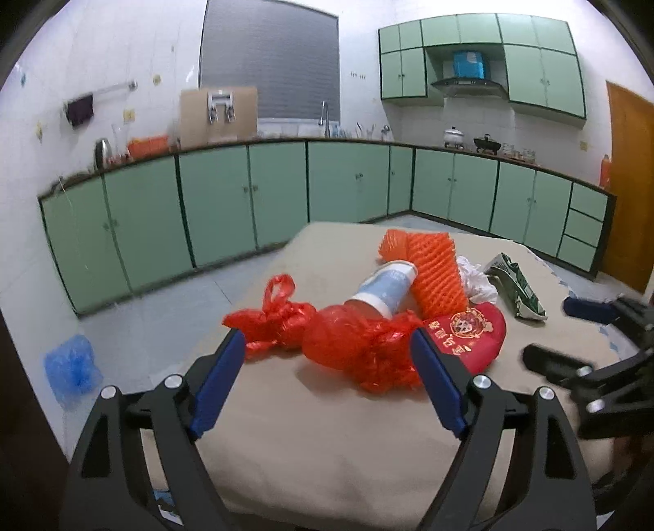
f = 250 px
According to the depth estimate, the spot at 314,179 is 1706 mm from the camera.
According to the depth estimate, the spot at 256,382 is 201 mm from the camera.
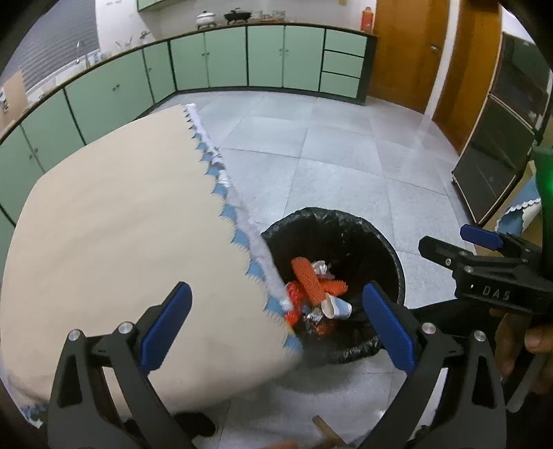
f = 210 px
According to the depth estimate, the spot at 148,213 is 213 mm from the camera.
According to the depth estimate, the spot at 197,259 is 182 mm from the camera.
